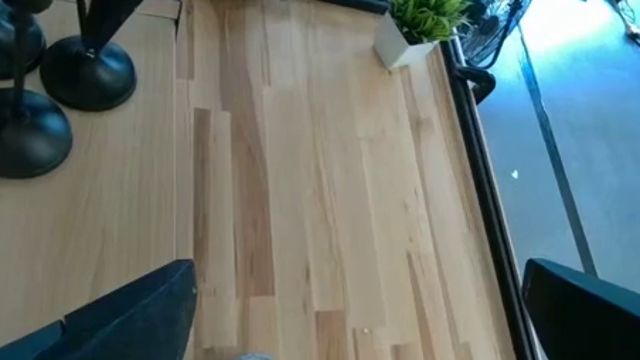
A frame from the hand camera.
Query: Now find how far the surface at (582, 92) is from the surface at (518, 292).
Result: 89.5 inches.
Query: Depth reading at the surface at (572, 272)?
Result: 3.7 inches.
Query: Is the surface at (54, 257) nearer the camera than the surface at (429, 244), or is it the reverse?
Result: The surface at (54, 257).
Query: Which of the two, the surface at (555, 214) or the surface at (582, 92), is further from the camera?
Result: The surface at (582, 92).
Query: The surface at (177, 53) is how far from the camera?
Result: 23.2 inches.
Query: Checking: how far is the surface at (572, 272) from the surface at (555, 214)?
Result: 84.9 inches.
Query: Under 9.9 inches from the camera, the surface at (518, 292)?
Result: No.
